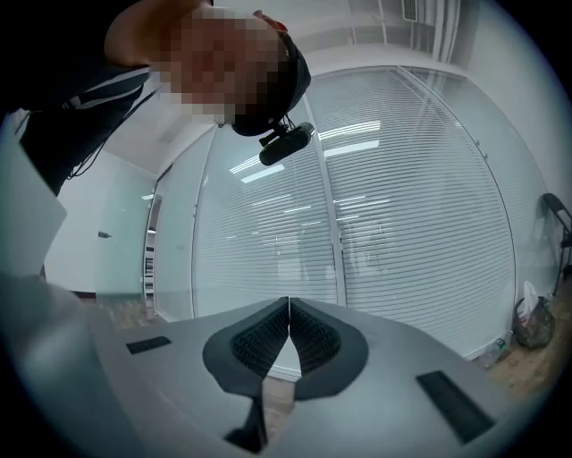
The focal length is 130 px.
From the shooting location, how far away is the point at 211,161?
1062 mm

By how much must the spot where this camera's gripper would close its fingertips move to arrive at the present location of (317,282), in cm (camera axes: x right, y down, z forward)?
(14.0, 19.0, 48.5)

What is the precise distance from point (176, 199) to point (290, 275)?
143.9cm

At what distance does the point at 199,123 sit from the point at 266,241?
2.222 m

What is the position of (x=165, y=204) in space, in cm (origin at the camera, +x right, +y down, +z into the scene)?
(-151.1, -30.9, 130.7)

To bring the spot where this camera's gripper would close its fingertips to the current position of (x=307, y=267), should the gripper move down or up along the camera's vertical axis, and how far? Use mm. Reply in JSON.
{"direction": "down", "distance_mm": 125}

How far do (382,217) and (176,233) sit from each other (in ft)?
5.111

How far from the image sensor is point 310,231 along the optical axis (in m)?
0.649

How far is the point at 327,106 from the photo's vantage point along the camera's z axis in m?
0.749

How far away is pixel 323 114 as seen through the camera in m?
0.745

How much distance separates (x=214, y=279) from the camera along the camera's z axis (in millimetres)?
789

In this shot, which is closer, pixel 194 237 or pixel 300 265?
pixel 300 265

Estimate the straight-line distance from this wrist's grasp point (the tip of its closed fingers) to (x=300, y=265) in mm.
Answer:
548

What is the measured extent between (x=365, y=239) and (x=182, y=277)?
1.309 metres

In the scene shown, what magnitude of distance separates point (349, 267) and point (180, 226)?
1.348 m

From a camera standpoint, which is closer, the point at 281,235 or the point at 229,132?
the point at 281,235

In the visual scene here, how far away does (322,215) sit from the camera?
64.0 cm

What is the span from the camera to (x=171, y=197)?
1.273 metres

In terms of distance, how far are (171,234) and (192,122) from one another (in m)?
2.147

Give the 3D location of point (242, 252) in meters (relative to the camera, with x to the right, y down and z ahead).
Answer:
(-0.267, 0.134, 0.751)

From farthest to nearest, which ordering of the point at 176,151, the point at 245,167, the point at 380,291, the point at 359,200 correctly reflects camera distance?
1. the point at 176,151
2. the point at 245,167
3. the point at 359,200
4. the point at 380,291

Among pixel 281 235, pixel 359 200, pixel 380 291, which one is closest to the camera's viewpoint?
pixel 380 291

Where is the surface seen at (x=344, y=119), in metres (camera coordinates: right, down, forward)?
(0.352, -0.698, 0.680)

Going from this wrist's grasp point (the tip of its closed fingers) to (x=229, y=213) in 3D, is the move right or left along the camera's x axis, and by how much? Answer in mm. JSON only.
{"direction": "left", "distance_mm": 385}

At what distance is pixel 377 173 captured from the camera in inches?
21.99

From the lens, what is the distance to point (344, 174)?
626mm

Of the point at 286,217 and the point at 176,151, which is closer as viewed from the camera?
the point at 286,217
